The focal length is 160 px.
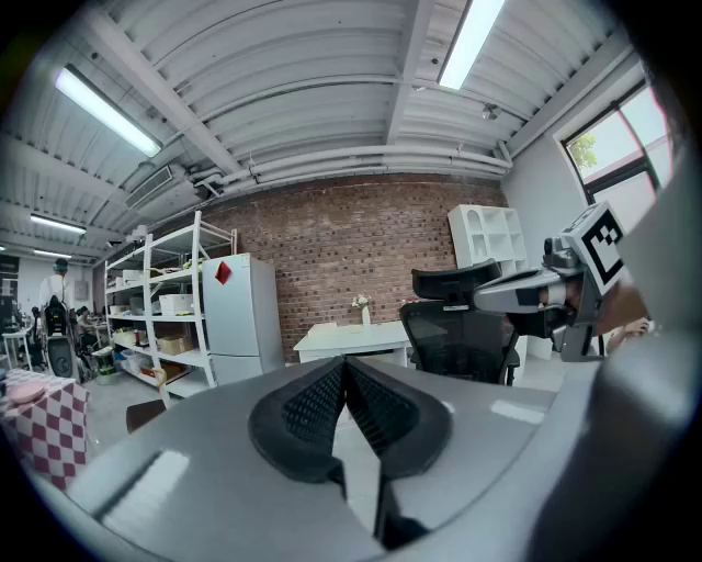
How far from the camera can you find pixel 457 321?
54.6 centimetres

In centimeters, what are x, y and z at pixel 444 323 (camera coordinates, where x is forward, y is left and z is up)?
(59.1, -37.6, -18.1)

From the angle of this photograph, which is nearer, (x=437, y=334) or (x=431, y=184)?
(x=437, y=334)

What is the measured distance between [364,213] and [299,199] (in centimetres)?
83.5

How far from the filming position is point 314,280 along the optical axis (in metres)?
1.86

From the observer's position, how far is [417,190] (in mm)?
1932

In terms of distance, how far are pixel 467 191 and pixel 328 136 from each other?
203.3cm

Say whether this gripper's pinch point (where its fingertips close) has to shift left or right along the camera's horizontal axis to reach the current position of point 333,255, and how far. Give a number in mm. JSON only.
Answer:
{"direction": "left", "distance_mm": 186}

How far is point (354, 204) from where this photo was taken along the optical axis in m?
1.92

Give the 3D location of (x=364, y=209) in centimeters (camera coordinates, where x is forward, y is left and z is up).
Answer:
(191.5, -18.3, 83.0)

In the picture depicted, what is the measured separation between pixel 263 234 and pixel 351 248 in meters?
1.11

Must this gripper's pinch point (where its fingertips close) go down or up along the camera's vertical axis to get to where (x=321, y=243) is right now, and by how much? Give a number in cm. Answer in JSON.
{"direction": "up", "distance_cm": 45.5}

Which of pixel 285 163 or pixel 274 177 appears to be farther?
pixel 274 177

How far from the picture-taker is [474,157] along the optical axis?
1.50m

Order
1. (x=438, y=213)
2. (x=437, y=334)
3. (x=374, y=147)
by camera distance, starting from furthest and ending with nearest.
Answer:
(x=438, y=213) > (x=374, y=147) > (x=437, y=334)

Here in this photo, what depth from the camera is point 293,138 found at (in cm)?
157.8

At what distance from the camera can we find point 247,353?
1216 mm

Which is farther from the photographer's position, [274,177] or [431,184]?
[431,184]

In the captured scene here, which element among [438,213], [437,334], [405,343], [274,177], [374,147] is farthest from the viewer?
[438,213]

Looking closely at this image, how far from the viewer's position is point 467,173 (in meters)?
1.89

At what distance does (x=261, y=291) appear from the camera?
4.723 feet

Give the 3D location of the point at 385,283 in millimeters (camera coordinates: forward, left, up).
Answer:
(1857, -409, -70)

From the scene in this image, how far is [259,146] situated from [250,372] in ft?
8.17

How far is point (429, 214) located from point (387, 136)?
3.462 ft

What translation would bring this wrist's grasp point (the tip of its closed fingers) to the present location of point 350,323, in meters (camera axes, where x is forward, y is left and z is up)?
(1.721, -0.002, -0.463)

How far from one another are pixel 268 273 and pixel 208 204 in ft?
5.44

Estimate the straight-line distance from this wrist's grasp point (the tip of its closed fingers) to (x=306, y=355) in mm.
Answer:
1317
